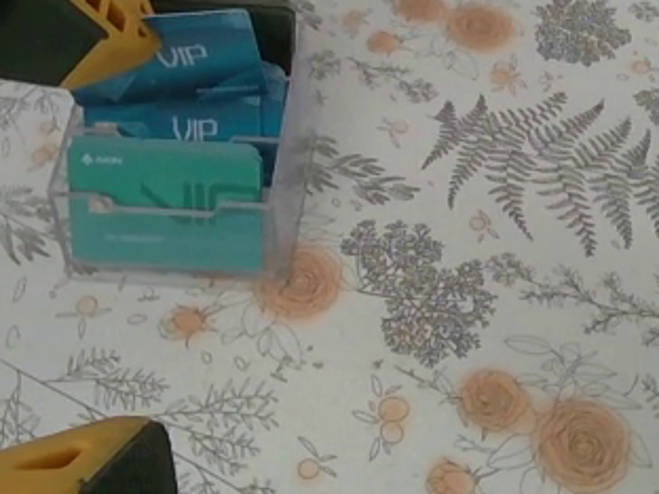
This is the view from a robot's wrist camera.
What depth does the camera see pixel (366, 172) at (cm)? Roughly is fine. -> approx. 43 centimeters
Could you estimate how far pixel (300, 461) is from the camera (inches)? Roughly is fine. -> approx. 14 inches
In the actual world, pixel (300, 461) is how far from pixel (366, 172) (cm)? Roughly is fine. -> approx. 15 centimeters
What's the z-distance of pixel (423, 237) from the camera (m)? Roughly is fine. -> approx. 0.41 meters
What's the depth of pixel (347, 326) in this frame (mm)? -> approx. 388 millimeters
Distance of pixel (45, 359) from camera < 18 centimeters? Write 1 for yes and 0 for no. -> 0
